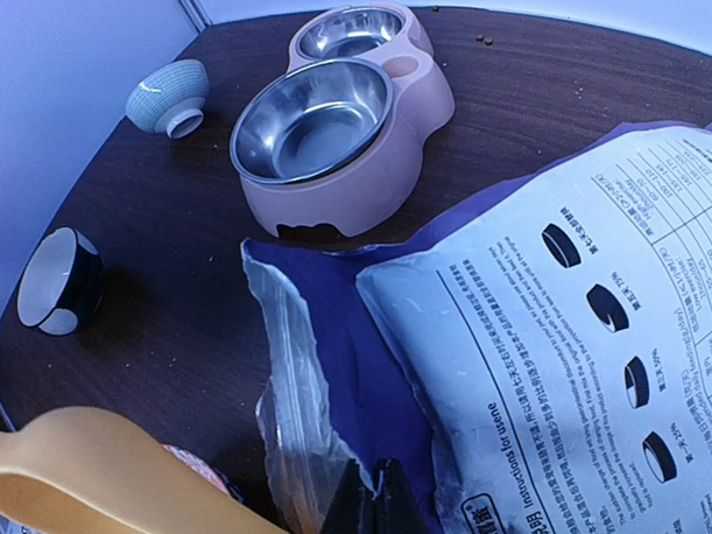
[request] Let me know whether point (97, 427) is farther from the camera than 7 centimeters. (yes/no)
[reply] Yes.
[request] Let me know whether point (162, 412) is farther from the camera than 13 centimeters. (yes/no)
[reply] Yes.
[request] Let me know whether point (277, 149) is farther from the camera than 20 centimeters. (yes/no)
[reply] Yes.
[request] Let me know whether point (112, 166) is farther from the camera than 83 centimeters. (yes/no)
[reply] No.
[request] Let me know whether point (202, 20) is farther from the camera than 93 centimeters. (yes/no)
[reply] No.
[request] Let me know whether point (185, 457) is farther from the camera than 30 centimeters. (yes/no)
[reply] No.
